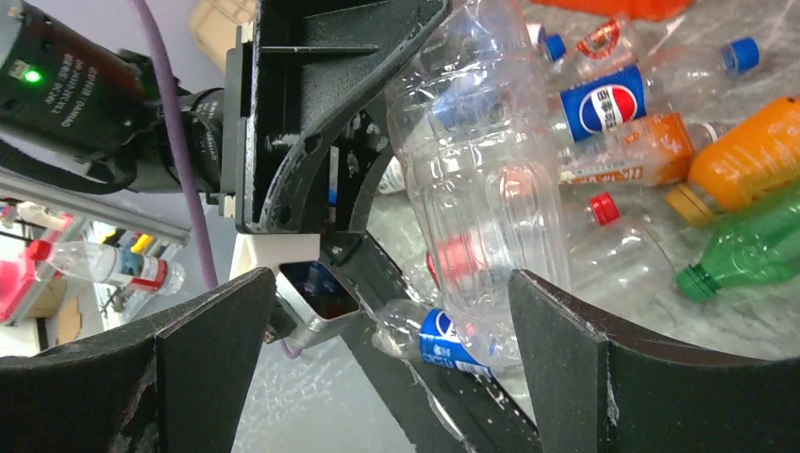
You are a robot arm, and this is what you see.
**Question:** If I rotate the picture 90 degrees clockwise, is the gripper below or above the green bottle at x=751, y=257? Answer in JSON.
**Answer:** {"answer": "above"}

**Question:** Cropping away the upper part of the picture bit by bit, which of the green bottle at x=751, y=257 or the orange juice bottle at x=748, y=164 is the last to remain? Answer in JSON.
**Answer:** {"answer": "the green bottle"}

**Question:** If the hand sits mid-frame, which side of it, left or right, has more room to spare because of the orange juice bottle at x=748, y=164? Answer in JSON.
**Answer:** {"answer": "left"}

**Question:** If I poke the orange juice bottle at x=748, y=164 on its left side, will it slide toward the centre of the photo? Answer in JSON.
**Answer:** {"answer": "no"}

